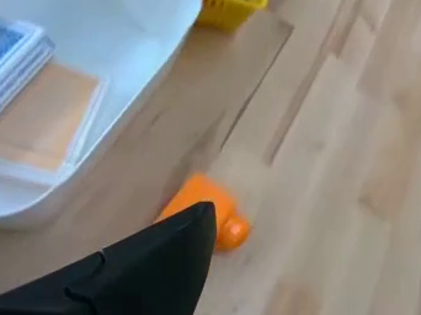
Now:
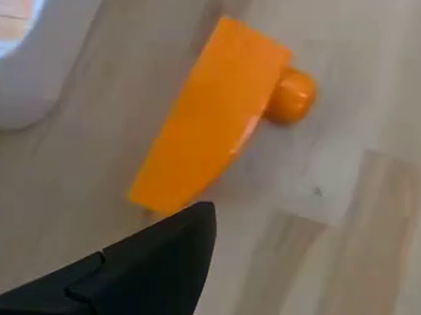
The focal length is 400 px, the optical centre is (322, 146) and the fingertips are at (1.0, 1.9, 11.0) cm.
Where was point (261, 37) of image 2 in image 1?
[219, 188]
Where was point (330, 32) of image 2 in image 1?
[263, 191]
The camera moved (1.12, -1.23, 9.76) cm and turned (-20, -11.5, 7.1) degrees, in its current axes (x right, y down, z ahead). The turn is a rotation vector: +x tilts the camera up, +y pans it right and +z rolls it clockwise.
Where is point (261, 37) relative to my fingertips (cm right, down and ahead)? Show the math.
Match in image 1: (219, 188)
Lens distortion: small
Without the rotation = (219, 188) rotated by (20, 11.5, -7.1) degrees = (298, 54)
Shift in x = 298 - 261 = 37 px
Pixels from centre = 298 - 322 = -24 px
Depth = (focal length * move right - pixels from centre * move ahead) / shift = (400 * 1.12 - (-24) * 9.76) / 37 = (448 - (-234.24)) / 37 = 682.24 / 37 = 18.4 cm
Right of the camera = (x - centre x) * depth / focal length = (261 - 322) * 18.4 / 400 = -2.8 cm
Down from the camera = (y - centre y) * depth / focal length = (37 - 146) * 18.4 / 400 = -5.0 cm
Offset = (right, down, depth) - fingertips = (-2.8, -5.0, 18.4) - (1.0, 1.9, 11.0) = (-3.8, -6.9, 7.4) cm
Would closing now pinch that exact spot? no
